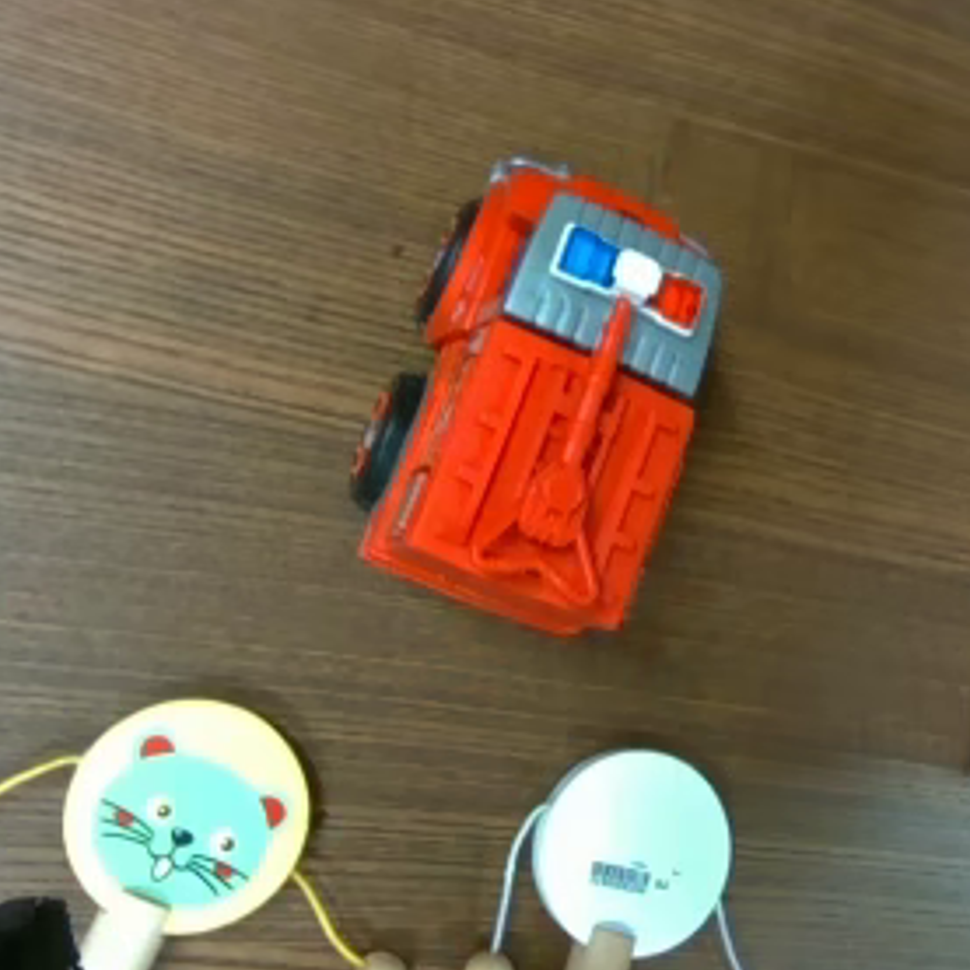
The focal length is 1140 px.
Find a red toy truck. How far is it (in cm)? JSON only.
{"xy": [520, 463], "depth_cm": 20.9}
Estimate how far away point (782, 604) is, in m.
0.30
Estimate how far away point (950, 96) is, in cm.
32.5
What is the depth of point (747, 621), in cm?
29.8
